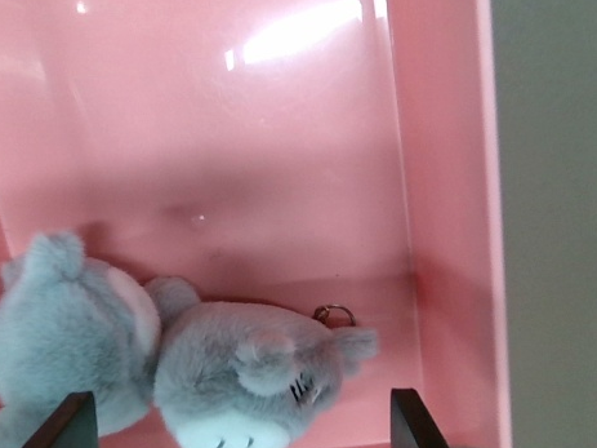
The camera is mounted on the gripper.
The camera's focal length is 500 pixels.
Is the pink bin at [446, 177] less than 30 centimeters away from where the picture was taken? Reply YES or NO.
YES

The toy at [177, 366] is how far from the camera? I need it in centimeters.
21.7 centimeters

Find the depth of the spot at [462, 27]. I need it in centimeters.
15.9 centimeters

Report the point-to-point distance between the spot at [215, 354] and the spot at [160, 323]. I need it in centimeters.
4.4 centimeters

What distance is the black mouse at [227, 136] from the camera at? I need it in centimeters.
I'd need a view that shows the black mouse, and this one doesn't.

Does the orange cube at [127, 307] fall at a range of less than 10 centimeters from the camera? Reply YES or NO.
I can't answer that: there isn't an orange cube in the photo.

